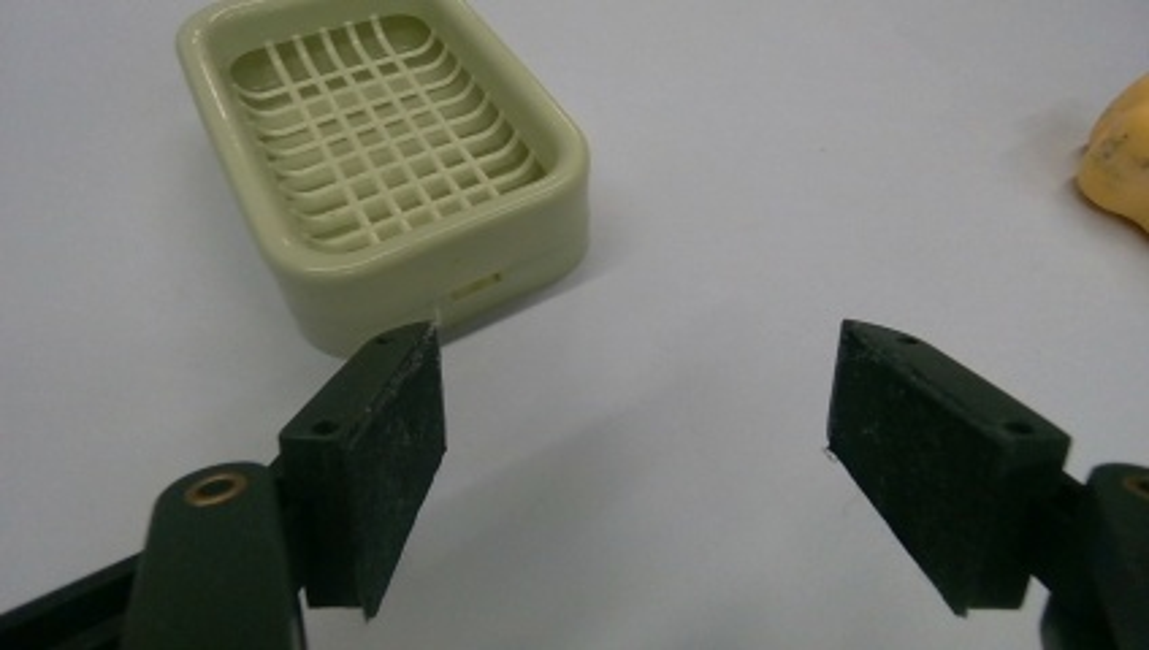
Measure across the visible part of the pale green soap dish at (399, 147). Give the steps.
Real span ≈ 8.2 cm
Edges: (243, 204), (534, 78)
Span in pixels = √((534 − 243)² + (204 − 78)²) = 317 px
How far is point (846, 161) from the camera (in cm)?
20.4
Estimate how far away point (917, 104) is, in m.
0.22
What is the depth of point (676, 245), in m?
0.18
